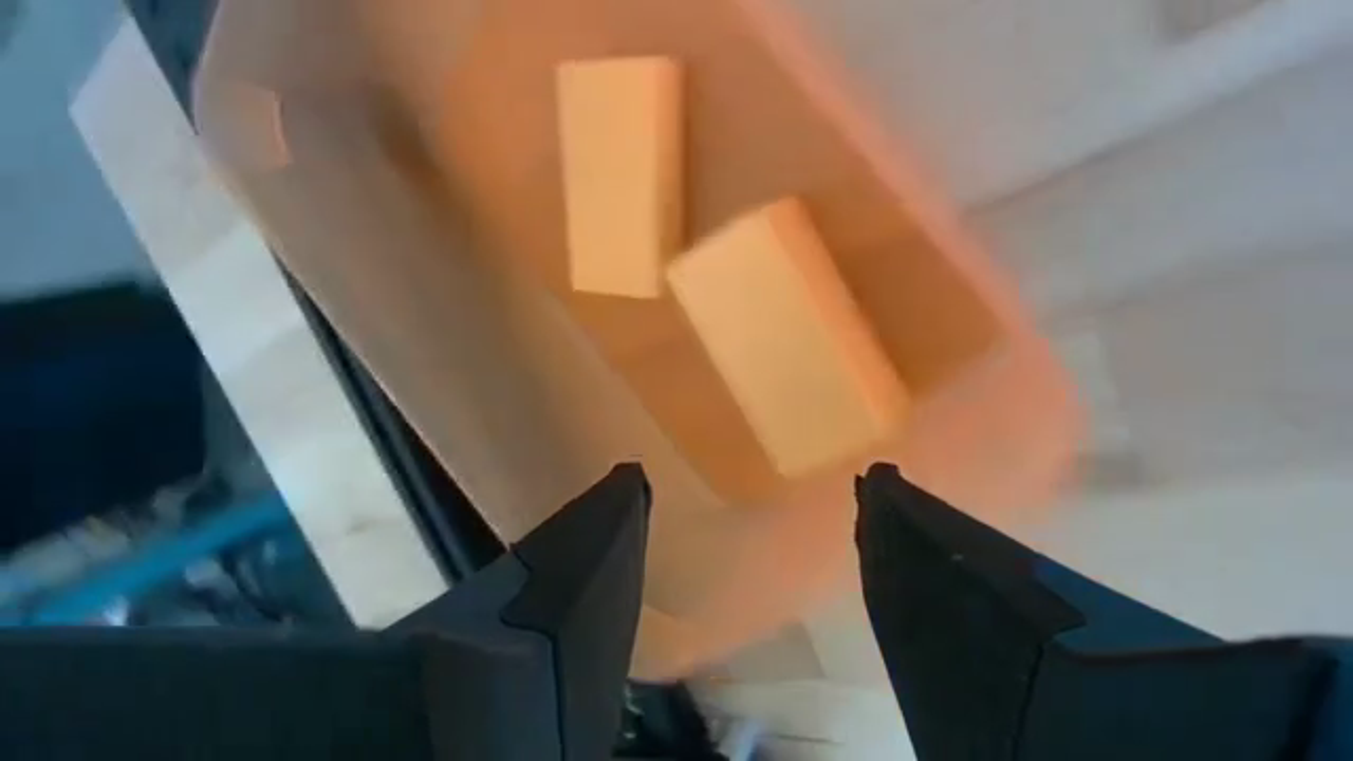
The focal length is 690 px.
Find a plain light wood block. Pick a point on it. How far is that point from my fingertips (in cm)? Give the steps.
Where the fingertips would meet: pixel (746, 508), depth ≈ 11.0 cm
Plain light wood block: pixel (618, 91), depth ≈ 17.0 cm
Ahead = object depth - fingertip depth = 17.0 - 11.0 = 6.0 cm
Right of the fingertips ≈ -2.6 cm
Down from the fingertips ≈ -9.3 cm
Total distance = sqrt(ahead^2 + right^2 + down^2) = sqrt(6.0^2 + (-2.6)^2 + (-9.3)^2) = 11.4 cm
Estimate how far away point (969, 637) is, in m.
0.067
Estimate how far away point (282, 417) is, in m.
0.319
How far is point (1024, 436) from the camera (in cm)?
17.3
